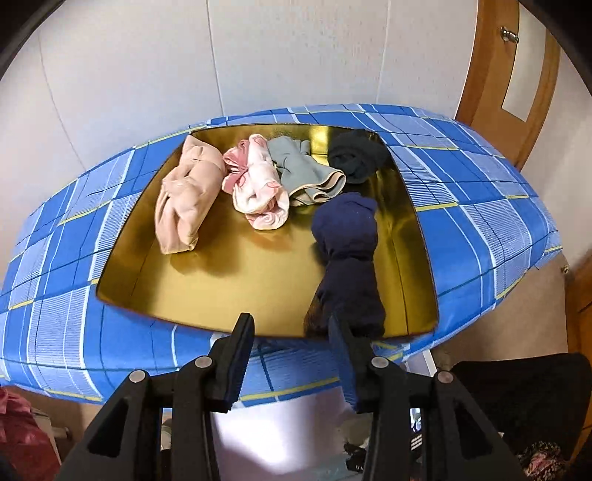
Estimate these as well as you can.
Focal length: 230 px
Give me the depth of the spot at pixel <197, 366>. 75 millimetres
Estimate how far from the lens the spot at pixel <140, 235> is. 213 millimetres
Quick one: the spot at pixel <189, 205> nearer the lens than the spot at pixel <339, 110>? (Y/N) Y
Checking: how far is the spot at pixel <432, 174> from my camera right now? 310 millimetres
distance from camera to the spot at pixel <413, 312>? 175 millimetres
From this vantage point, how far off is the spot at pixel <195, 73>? 329 millimetres
